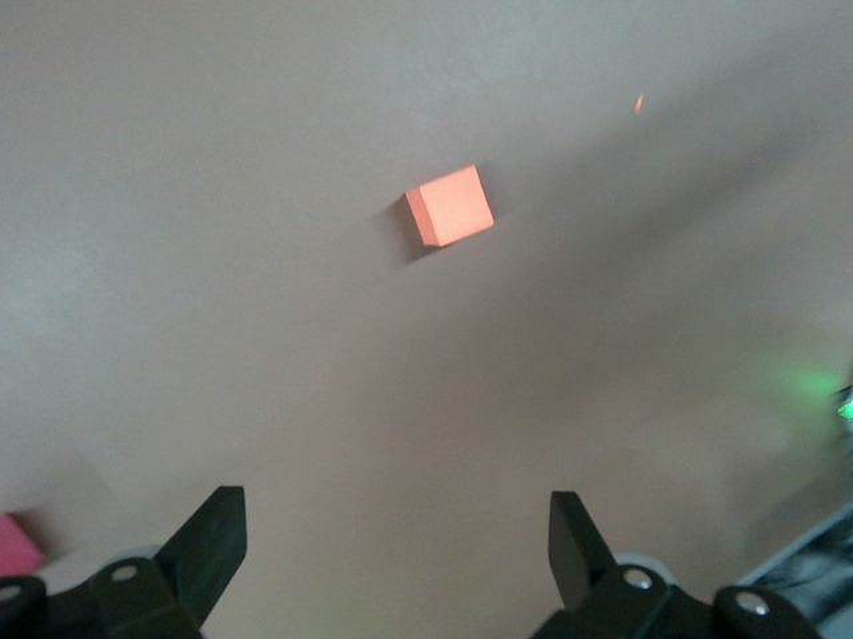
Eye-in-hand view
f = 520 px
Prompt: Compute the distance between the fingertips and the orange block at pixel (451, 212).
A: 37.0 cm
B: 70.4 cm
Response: A

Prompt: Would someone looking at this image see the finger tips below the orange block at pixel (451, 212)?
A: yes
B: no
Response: A

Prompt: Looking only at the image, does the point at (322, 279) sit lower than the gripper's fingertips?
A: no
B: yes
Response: A

